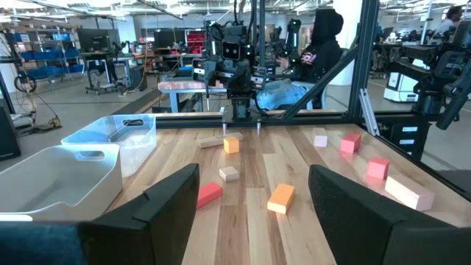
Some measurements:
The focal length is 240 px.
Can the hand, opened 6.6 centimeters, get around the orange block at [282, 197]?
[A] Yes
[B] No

A

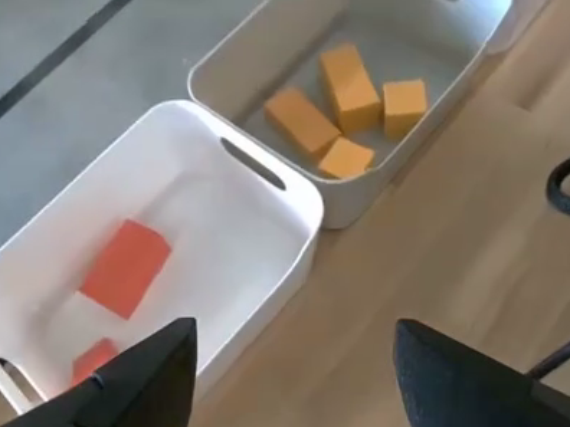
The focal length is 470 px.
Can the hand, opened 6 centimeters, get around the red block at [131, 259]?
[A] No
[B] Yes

B

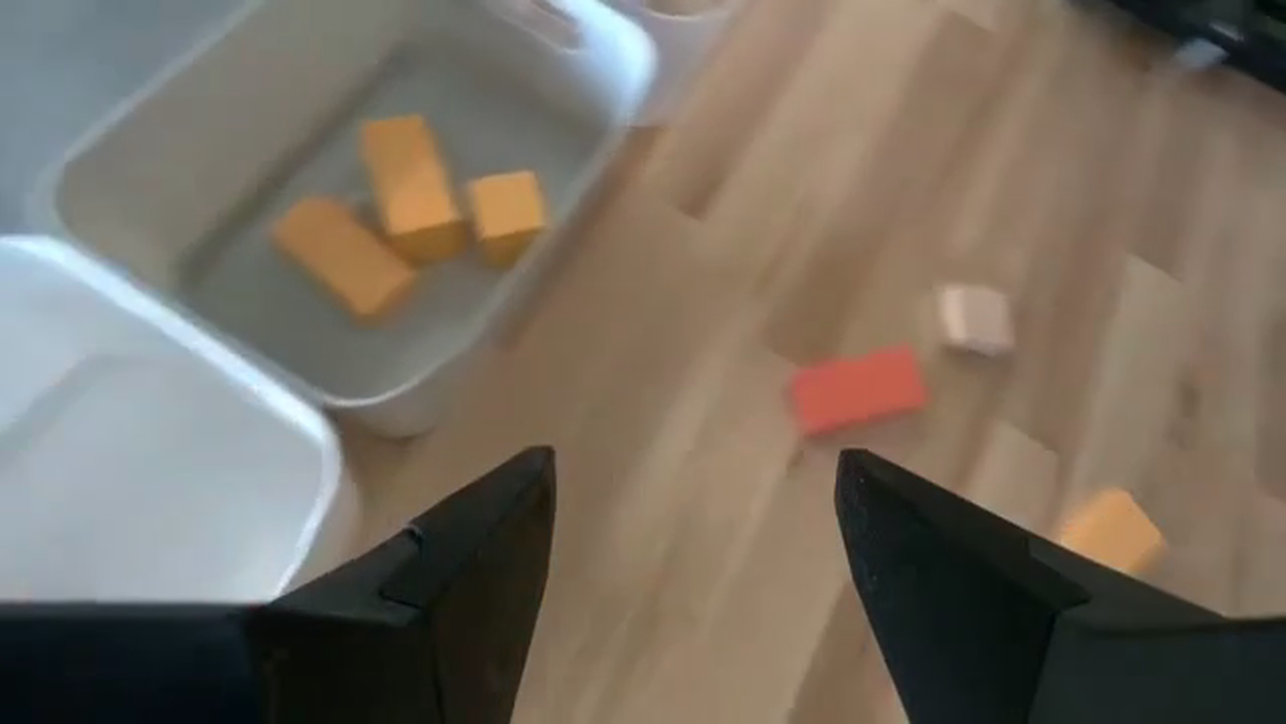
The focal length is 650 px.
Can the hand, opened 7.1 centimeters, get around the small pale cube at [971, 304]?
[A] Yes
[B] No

A

